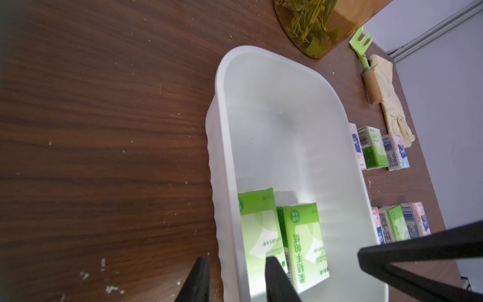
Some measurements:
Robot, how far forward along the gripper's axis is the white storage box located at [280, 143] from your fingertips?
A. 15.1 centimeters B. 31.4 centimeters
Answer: A
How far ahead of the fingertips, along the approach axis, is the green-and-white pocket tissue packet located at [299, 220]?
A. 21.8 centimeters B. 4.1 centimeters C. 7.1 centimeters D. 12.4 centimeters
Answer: C
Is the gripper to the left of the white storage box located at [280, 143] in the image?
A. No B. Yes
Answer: B
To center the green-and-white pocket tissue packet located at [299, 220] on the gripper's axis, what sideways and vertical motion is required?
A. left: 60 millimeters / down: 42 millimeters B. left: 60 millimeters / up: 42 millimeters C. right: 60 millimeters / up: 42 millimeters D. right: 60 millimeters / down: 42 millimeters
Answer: D
